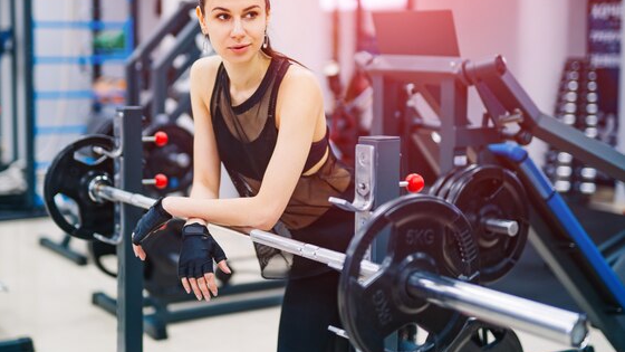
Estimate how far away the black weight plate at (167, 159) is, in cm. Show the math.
Endpoints: (167, 122), (167, 195)
Actual size: about 38.8 cm
Size in the image = 195 - 122 = 73 px
Focal length: about 830 px
Distance from the camera = focal length * actual size / size in the image = 830 * 38.8 / 73 = 441.2 cm
